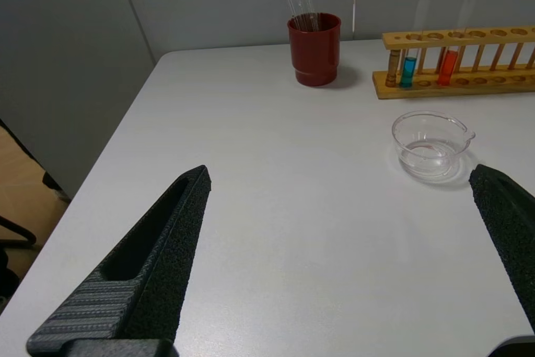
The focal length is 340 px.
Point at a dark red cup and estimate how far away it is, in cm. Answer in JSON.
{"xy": [315, 45], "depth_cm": 49.0}
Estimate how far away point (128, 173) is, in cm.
42.2
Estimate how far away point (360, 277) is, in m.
0.307
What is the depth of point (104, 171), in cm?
42.6
